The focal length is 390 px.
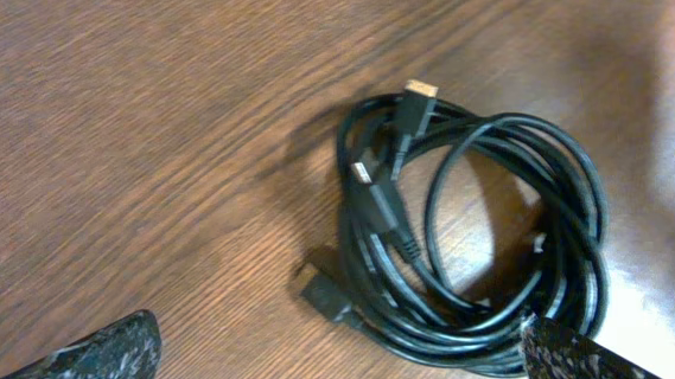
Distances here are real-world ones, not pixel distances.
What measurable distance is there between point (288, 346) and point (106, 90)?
0.14 m

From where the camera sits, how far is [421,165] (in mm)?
195

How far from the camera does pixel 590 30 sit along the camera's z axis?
22.5cm

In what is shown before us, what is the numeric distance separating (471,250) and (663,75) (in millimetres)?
174

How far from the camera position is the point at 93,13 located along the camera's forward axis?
0.583 ft

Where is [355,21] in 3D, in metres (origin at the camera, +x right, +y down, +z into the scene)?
(0.009, -0.086, 0.199)

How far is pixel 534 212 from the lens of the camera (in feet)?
0.66

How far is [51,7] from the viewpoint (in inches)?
6.90

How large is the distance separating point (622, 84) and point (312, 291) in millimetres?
219

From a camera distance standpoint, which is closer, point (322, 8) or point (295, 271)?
point (295, 271)

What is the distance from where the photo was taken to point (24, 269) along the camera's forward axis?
15.9 cm

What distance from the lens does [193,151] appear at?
17.7 cm

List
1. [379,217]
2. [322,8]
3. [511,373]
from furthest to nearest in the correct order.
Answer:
[322,8] → [511,373] → [379,217]

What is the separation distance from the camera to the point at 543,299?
0.18 metres

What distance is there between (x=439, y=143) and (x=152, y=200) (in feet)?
0.44

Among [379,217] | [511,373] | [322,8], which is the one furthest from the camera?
[322,8]

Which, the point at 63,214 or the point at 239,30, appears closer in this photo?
the point at 63,214

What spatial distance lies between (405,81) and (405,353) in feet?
0.43

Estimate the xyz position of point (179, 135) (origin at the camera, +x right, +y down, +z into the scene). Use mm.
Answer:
(-71, -24, 177)

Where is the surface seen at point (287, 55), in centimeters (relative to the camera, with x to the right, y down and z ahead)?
(-2.4, -6.6, 19.0)

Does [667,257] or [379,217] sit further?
[667,257]

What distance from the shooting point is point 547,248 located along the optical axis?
7.35 inches

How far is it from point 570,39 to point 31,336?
305mm
